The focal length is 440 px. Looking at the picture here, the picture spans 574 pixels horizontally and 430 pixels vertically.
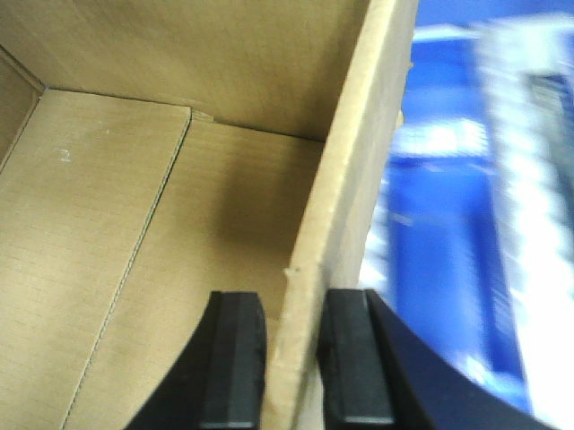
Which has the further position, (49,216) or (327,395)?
(49,216)

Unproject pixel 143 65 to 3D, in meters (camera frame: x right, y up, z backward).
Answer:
(-0.100, 0.095, -0.316)

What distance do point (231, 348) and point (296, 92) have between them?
8.42 inches

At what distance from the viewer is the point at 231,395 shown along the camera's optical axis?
7.6 centimetres

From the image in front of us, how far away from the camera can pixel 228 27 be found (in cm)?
24.8

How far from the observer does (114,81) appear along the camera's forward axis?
35.3cm

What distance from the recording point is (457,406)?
6.7 centimetres

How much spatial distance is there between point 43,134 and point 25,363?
0.184 m

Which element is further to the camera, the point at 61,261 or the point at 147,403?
the point at 61,261

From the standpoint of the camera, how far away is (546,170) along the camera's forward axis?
1.181 feet

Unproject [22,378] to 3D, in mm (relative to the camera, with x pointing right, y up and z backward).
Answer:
(-173, -117, -295)

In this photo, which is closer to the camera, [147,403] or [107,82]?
[147,403]

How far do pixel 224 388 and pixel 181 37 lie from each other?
0.238 meters

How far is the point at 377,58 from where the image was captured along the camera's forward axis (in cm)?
12.5

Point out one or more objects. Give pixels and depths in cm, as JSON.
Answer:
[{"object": "brown corrugated cardboard carton", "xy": [108, 223], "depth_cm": 33.0}]

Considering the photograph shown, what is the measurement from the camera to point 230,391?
3.04 inches

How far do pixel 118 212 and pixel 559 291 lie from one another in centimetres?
31.3

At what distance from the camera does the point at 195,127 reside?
1.176 feet
